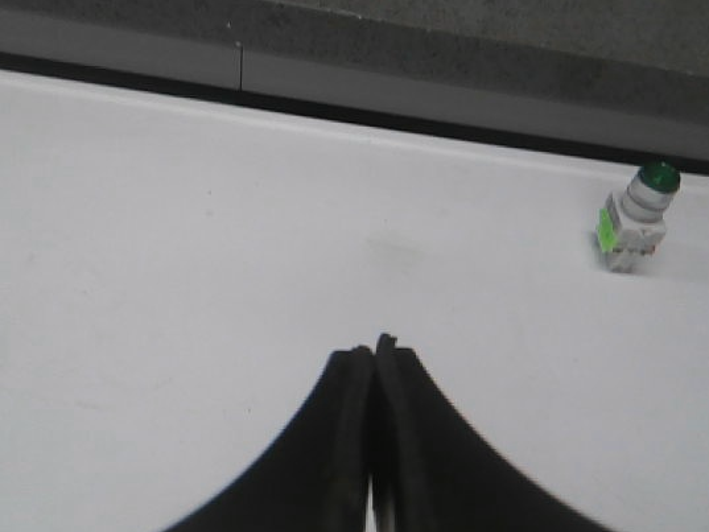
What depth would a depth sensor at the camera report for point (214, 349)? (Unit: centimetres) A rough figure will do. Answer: Point (214, 349) sits 37 cm from the camera.
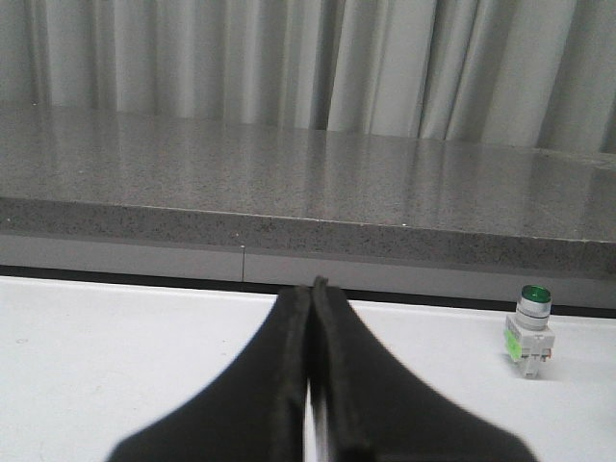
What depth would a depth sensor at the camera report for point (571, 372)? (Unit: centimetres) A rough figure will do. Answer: Point (571, 372) sits 45 cm from the camera.
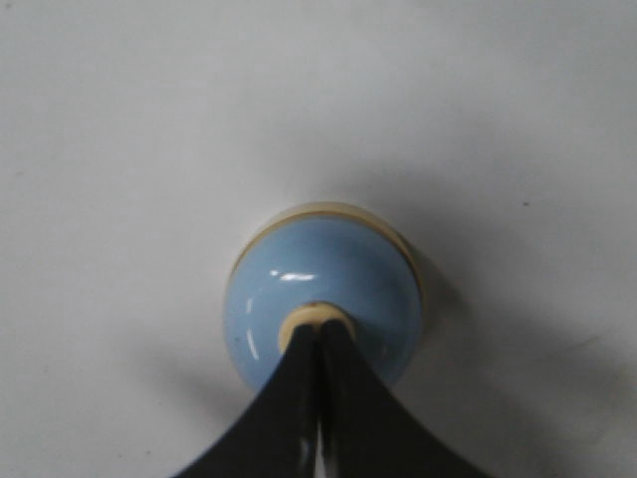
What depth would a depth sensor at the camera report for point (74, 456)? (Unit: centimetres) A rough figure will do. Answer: Point (74, 456) sits 18 cm from the camera.
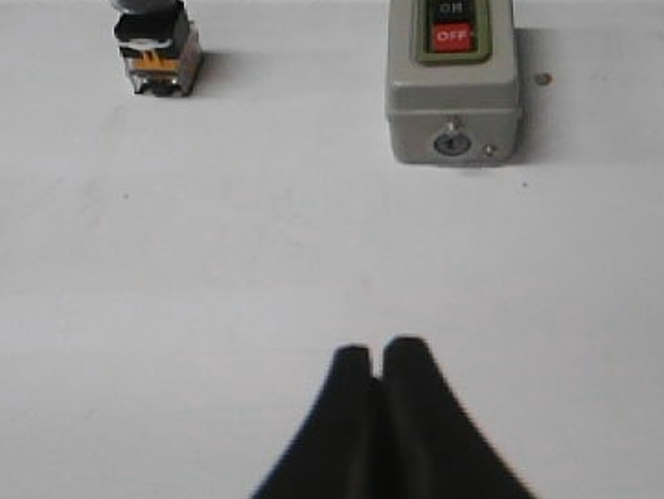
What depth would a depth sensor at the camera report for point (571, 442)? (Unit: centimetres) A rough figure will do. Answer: Point (571, 442) sits 32 cm from the camera.
